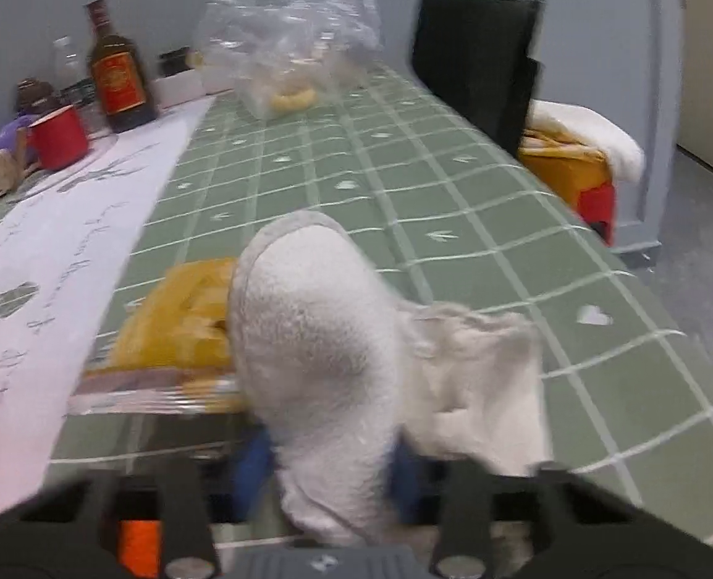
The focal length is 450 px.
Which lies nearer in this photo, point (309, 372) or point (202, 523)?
point (202, 523)

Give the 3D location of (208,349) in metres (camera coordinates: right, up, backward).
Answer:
(-0.053, -0.021, -0.159)

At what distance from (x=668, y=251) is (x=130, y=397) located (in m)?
1.727

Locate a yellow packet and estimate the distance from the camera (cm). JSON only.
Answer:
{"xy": [179, 325], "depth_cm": 16.6}

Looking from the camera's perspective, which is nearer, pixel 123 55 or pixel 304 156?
pixel 304 156

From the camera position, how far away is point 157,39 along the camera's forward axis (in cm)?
76.9

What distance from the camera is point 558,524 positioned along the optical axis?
2.55 inches

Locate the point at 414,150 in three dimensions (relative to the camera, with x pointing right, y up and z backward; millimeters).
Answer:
(51, 119, -383)

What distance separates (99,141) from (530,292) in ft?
2.474

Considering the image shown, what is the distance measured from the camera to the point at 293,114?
54.3 cm

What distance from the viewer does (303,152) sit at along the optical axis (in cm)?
42.3

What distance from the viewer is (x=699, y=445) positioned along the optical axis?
136 millimetres

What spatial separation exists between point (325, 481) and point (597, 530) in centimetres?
7.0

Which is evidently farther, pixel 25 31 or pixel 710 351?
pixel 710 351

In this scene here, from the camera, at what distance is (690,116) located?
1904mm

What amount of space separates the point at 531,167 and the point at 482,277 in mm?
582

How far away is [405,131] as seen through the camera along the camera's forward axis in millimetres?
423

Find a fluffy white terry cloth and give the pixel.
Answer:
(321, 356)

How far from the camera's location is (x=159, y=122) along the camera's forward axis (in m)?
0.690
